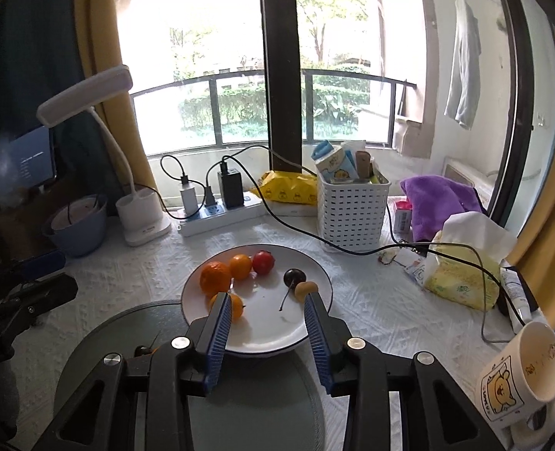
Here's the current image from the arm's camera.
Q1. how far away is the white plate seen at [271, 331] from the red tomato seen at [263, 263]
Give it in cm.
A1. about 10.0 cm

Q2. The white plate seen at [271, 331] further away than the red tomato seen at [263, 263]? Answer yes or no.
A2. no

Q3. How far does the camera sit from the spot at pixel [239, 52], in cm?
A3. about 149.4 cm

Q4. Distance of the spot at pixel [239, 52] relative to the spot at pixel [420, 60], in cm?
A4. about 152.3 cm

Q5. Let me know the depth of the spot at pixel [294, 214]. Give it in cm.
A5. about 45.9 cm

Q6. Does the spot at pixel [420, 60] lie farther from the camera than the spot at pixel [142, 415]? Answer yes or no.
A6. yes

